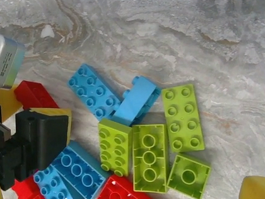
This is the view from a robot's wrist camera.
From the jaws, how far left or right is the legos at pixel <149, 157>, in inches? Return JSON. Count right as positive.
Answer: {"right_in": 1.2}
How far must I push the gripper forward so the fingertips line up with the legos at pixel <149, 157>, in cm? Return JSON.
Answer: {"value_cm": 12.3}
